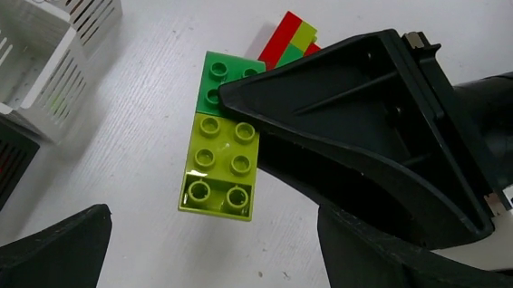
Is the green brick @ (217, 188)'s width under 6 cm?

Yes

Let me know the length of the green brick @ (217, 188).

4.5 cm

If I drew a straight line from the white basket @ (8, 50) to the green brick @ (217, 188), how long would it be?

28.6 cm

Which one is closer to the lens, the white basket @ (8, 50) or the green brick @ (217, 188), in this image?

The green brick

